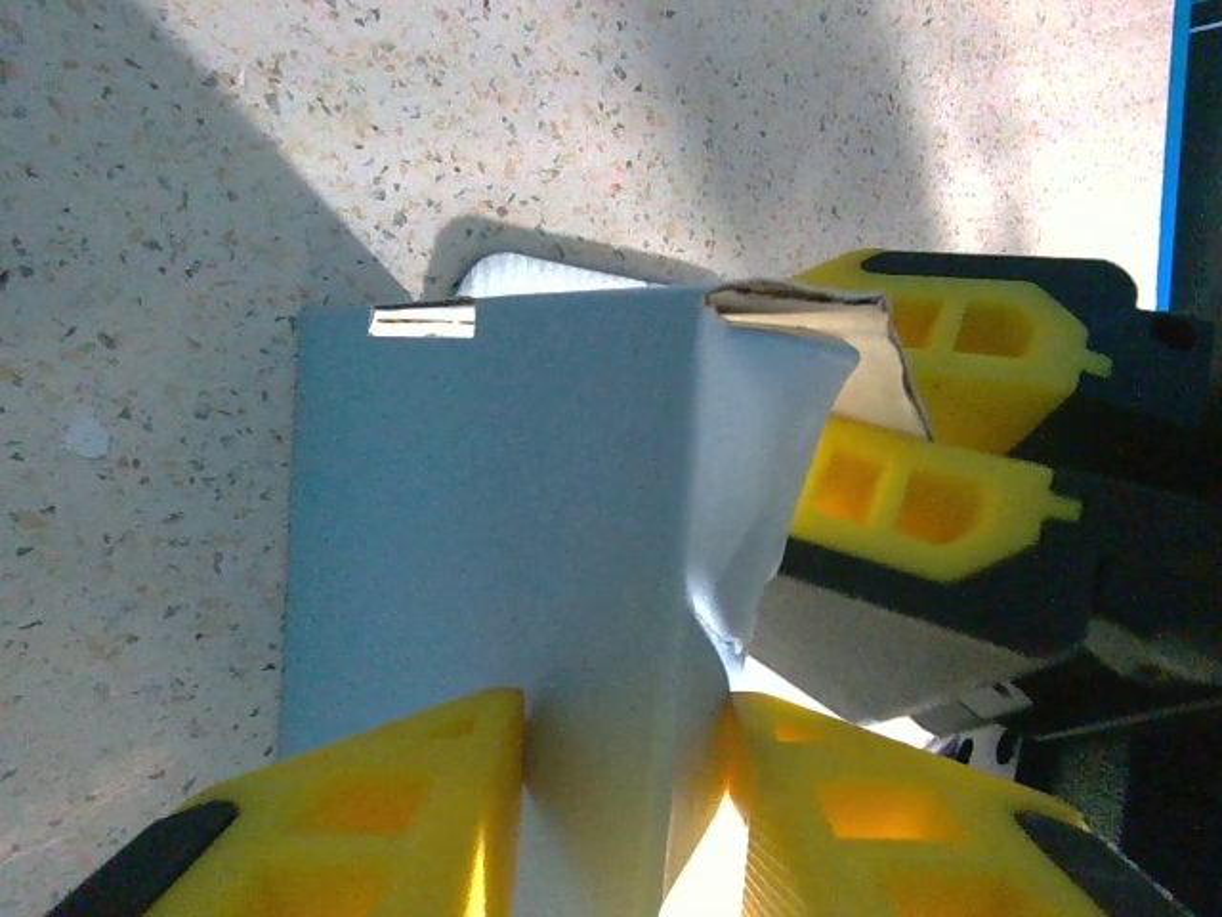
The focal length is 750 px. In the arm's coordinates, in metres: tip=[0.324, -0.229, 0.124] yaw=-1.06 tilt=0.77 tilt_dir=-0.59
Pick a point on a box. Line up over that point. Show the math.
Box: at (478, 516)
Where the gripper would land: (620, 730)
Error right in the image ≈ -0.008 m
Error up in the image ≈ 0.025 m
Image right, in the arm's axes = (cos(yaw), sin(yaw)) = (cos(-1.06), sin(-1.06)) = (0.489, -0.872)
Image up, in the arm's axes = (-sin(yaw), cos(yaw)) = (0.872, 0.489)
Move = error right × image right + error up × image up = -0.008 × (0.489, -0.872) + 0.025 × (0.872, 0.489) = (0.018, 0.019) m
New position = tip + move = (0.324, -0.229) + (0.018, 0.019) = (0.342, -0.210) m
Length of the move = √(0.018² + 0.019²) = 0.026 m
Lined up to begin with (within 0.02 m)? 0.026 ≥ 0.02, so no
